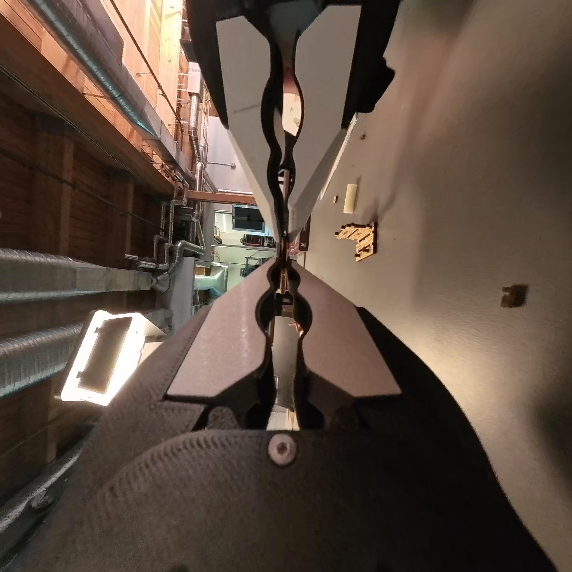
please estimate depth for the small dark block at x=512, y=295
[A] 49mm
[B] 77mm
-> B
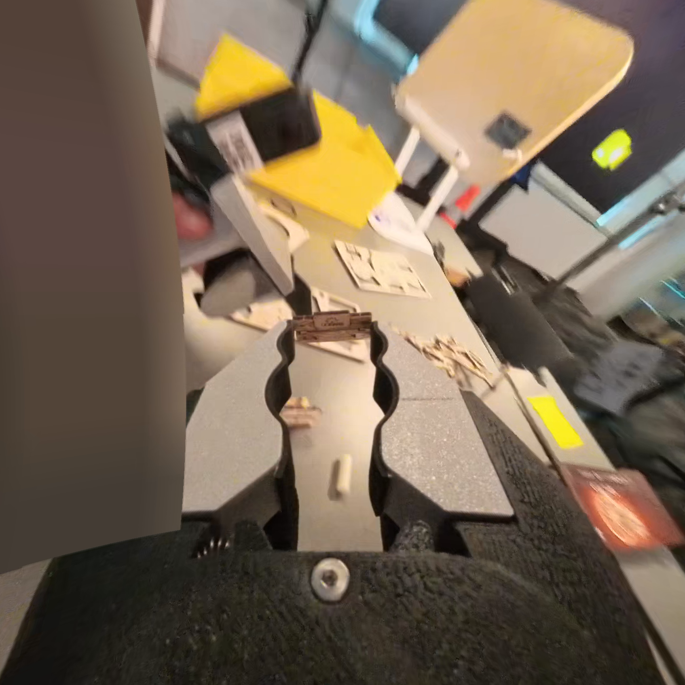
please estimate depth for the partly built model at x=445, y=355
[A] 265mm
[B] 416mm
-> B
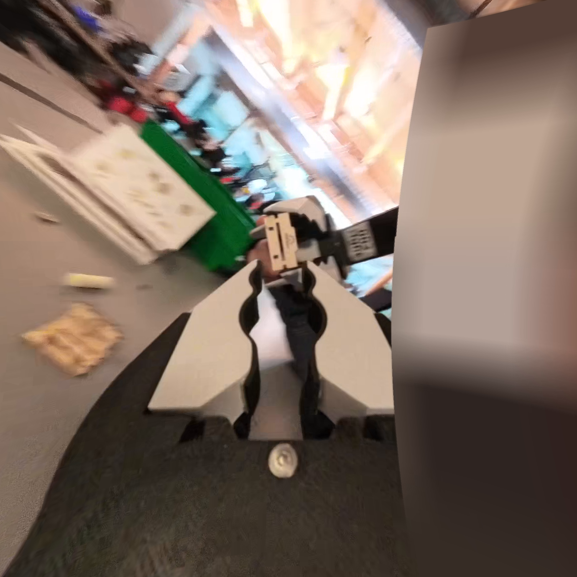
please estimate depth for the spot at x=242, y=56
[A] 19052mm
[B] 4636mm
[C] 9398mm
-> B
